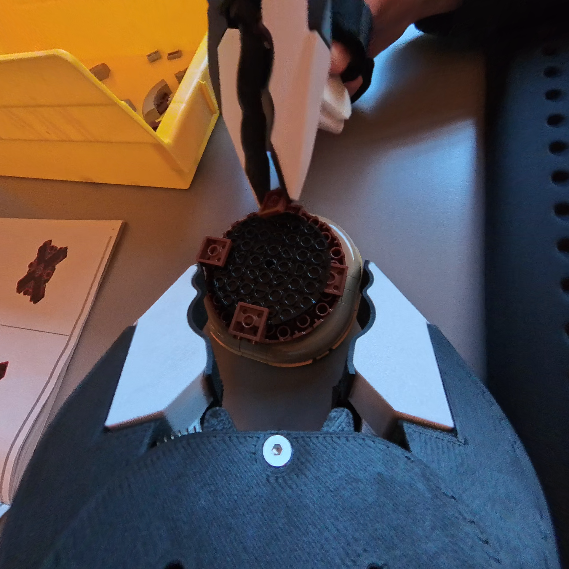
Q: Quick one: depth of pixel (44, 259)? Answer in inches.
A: around 8.0 inches
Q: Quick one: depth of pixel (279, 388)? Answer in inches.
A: around 5.5 inches
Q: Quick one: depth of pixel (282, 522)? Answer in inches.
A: around 1.6 inches
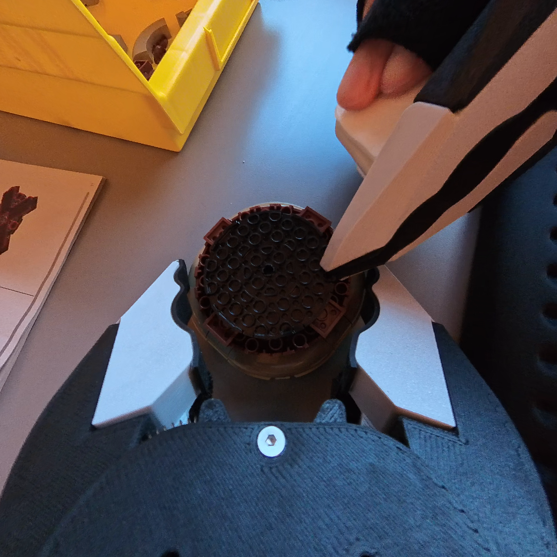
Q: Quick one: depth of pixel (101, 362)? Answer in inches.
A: around 2.8 inches
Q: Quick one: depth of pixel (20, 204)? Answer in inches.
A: around 7.1 inches
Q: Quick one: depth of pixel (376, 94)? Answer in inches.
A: around 3.6 inches
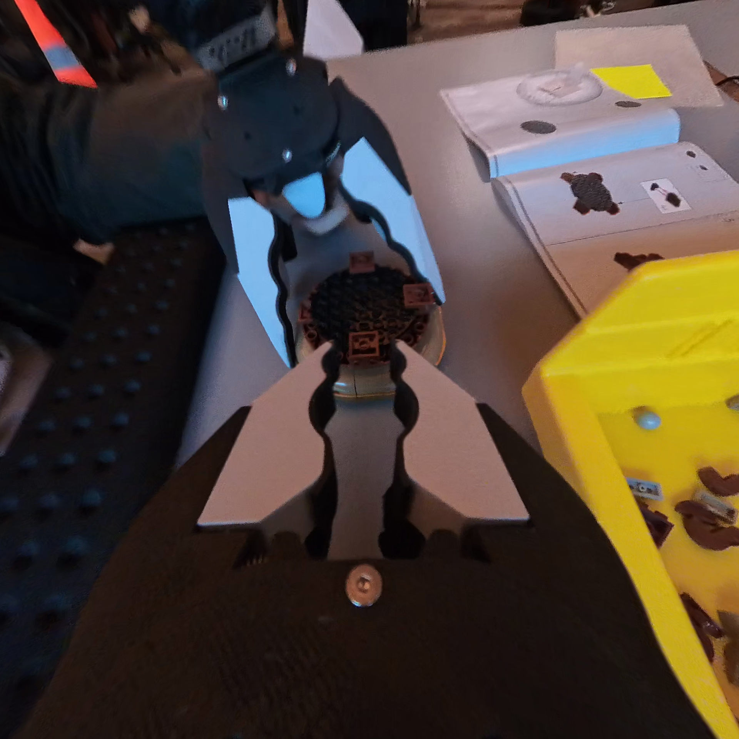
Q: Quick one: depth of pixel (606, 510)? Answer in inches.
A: around 4.4 inches
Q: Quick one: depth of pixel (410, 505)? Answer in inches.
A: around 2.8 inches
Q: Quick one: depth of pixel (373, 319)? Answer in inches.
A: around 7.1 inches
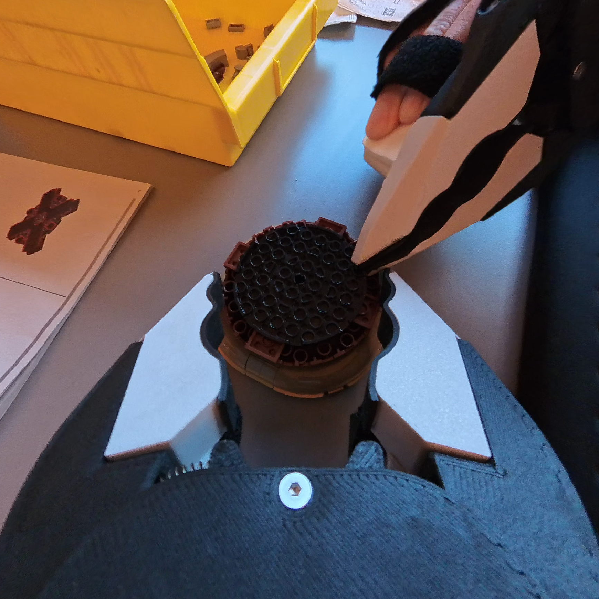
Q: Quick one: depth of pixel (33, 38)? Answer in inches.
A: around 6.6 inches
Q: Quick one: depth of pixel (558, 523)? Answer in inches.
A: around 1.9 inches
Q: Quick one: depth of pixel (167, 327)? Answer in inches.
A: around 3.8 inches
